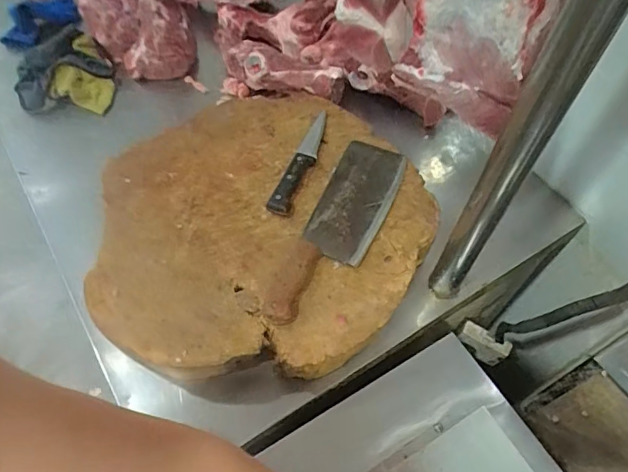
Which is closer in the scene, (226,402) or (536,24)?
(536,24)

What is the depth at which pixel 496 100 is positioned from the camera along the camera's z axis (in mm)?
555

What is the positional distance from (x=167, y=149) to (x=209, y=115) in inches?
4.47

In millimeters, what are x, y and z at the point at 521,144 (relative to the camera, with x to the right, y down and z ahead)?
(218, -96, 520)

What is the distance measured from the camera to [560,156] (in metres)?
0.865

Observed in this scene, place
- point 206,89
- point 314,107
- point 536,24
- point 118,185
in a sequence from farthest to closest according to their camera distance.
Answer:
point 206,89 → point 314,107 → point 118,185 → point 536,24

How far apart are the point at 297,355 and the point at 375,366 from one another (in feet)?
0.586

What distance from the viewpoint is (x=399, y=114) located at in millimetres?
1027

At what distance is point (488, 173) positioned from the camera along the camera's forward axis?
58.2 centimetres

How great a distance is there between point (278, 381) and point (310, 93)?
1.778ft

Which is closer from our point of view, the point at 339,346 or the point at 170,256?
the point at 339,346

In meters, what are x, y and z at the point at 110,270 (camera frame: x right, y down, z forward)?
(-0.293, 0.050, 0.713)

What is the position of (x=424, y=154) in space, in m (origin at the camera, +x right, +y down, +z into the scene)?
(0.231, -0.170, 1.037)

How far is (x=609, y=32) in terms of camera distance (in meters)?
0.407

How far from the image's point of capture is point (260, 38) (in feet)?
3.846

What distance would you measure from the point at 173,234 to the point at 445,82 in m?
0.448

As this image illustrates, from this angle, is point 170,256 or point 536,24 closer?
point 536,24

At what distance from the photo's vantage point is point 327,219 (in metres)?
0.751

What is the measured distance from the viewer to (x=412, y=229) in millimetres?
754

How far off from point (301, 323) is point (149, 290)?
8.56 inches

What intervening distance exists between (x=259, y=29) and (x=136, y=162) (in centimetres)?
49.3

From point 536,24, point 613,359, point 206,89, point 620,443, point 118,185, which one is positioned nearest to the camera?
point 536,24

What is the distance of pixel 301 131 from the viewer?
87.8 cm
